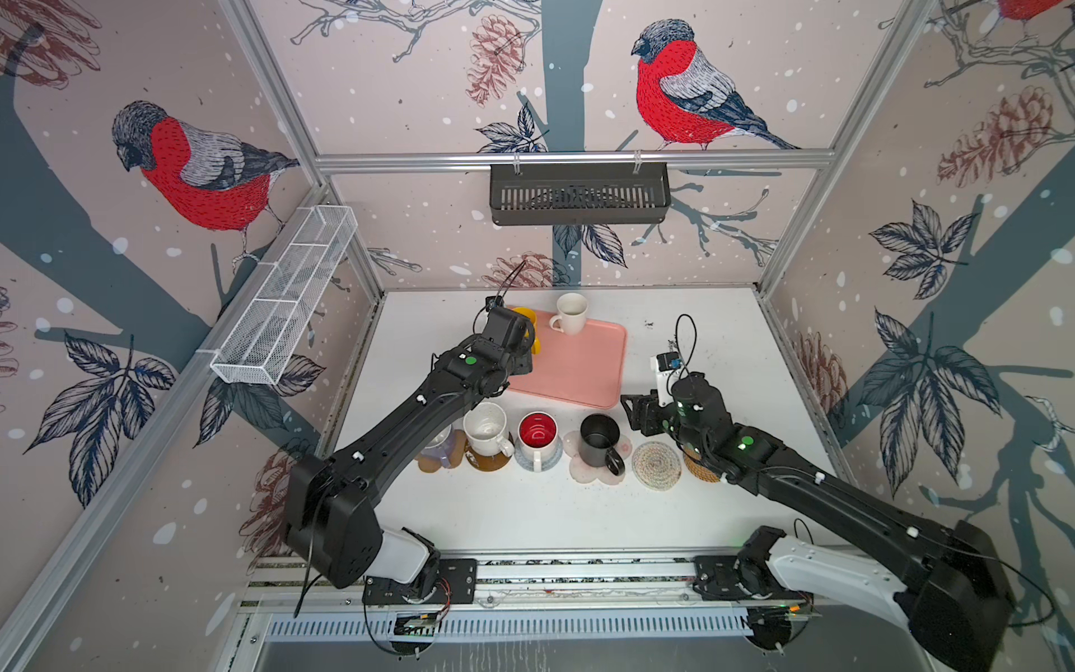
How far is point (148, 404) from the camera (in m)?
0.58
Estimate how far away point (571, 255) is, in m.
1.20
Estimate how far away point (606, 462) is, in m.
0.87
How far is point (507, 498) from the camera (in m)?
0.84
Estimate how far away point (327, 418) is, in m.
1.02
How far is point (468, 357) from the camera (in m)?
0.58
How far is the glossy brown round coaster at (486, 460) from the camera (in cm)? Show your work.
True size ~ 9.2 cm
Edges: (465, 456), (506, 465)
Apparent size = sqrt((506 - 465)**2 + (465 - 456)**2) = 42 px
Focal length ~ 410 px
Depth = focal length * true size / apparent size = 410 * 9.2 / 42 = 89.8 cm
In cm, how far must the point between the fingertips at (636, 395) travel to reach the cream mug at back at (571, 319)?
31.6
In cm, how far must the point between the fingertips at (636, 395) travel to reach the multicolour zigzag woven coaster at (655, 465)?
18.7
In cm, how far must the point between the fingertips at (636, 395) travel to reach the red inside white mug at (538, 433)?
24.5
